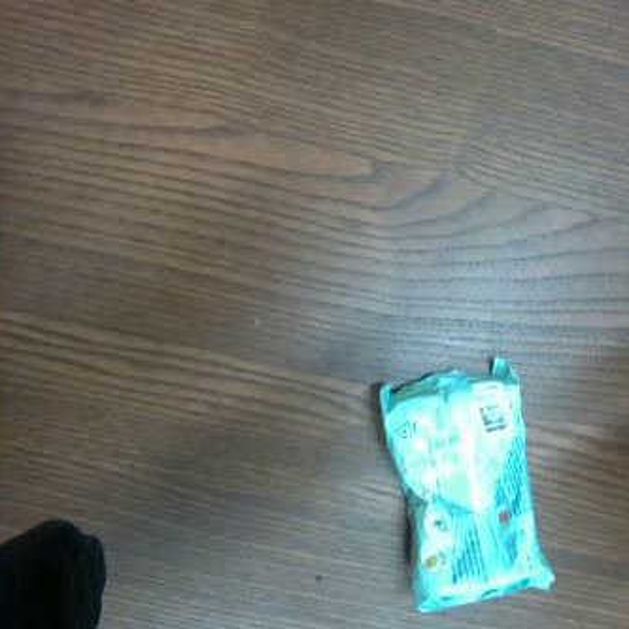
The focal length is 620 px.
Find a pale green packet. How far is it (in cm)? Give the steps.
Pixel: (454, 412)
Edge pixels: (445, 372), (486, 597)
Span in the image = sqrt((486 - 445)^2 + (597 - 372)^2) = 229 px
True span: about 11.7 cm
Distance from the camera = focal length * true span / span in the image = 620 * 11.7 / 229 = 31.7 cm
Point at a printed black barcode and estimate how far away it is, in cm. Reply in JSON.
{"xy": [486, 390], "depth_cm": 32.4}
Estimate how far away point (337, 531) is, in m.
0.34
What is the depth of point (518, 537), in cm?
31.9
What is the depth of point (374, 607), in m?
0.34
